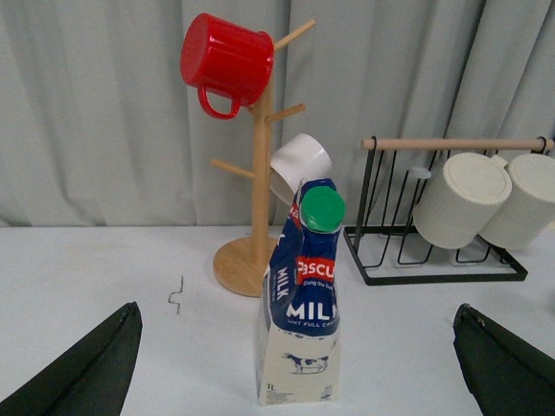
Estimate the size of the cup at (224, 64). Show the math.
Actual span ≈ 8.4 cm
Edge pixels: (209, 114), (237, 26)
Span in the image = √((237 − 209)² + (114 − 26)²) = 92 px
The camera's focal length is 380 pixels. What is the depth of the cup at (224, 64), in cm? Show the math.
Distance from the camera = focal length × actual span ÷ span in the image = 380 × 8.4 ÷ 92 = 34.7 cm
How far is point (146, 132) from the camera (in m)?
0.515
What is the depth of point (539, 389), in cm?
7.3
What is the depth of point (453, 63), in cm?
49.6
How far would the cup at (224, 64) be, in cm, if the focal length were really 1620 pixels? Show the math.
Distance from the camera = focal length × actual span ÷ span in the image = 1620 × 8.4 ÷ 92 = 147.9 cm
